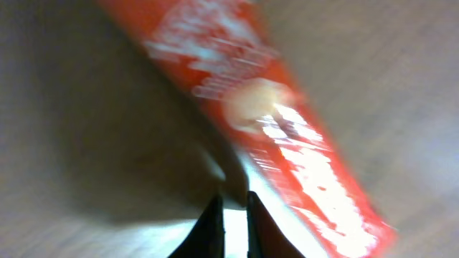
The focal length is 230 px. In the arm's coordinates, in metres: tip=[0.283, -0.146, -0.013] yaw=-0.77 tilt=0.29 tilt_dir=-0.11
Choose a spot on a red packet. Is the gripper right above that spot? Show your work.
Red packet: at (201, 36)
Going straight down, the gripper lands at: (225, 210)
Gap right in the picture ≈ -0.011 m
Gap up in the picture ≈ 0.066 m
Picture right, in the arm's axes = (cos(yaw), sin(yaw)) = (cos(-0.77), sin(-0.77)) = (0.718, -0.696)
Picture up, in the arm's axes = (-sin(yaw), cos(yaw)) = (0.696, 0.718)
Move = gap right × picture right + gap up × picture up = -0.011 × (0.718, -0.696) + 0.066 × (0.696, 0.718) = (0.038, 0.055) m
Target = tip + move = (0.283, -0.146) + (0.038, 0.055) = (0.321, -0.091) m
Distance to move = √(0.038² + 0.055²) = 0.067 m
Lined up (within 0.02 m)? 0.067 ≥ 0.02, so no
